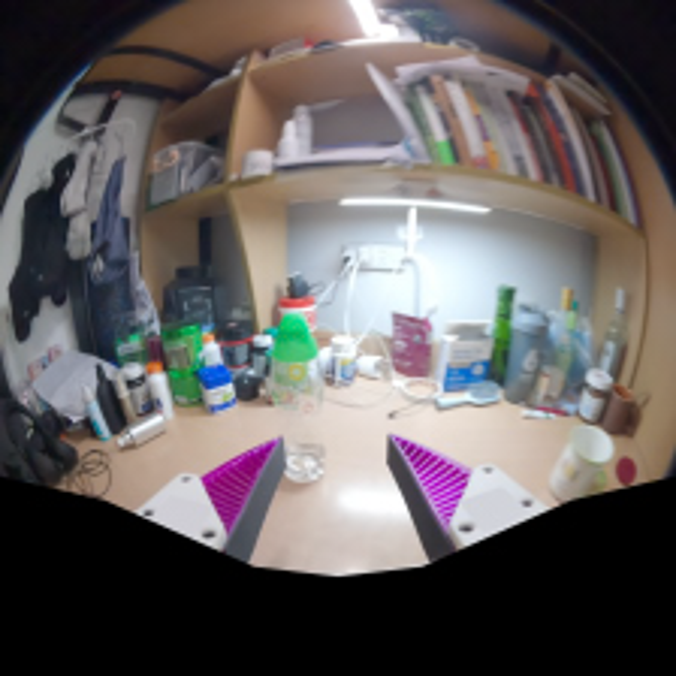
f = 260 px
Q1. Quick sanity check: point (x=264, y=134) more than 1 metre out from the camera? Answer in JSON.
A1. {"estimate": false}

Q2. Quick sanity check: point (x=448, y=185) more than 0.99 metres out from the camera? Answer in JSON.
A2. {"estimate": false}

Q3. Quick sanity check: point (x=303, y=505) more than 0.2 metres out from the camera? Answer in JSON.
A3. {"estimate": true}

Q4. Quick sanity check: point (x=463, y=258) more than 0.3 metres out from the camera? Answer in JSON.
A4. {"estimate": true}

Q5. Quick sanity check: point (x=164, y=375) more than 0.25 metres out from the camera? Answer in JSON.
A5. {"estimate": true}

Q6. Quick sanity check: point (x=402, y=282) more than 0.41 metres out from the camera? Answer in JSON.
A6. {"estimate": true}

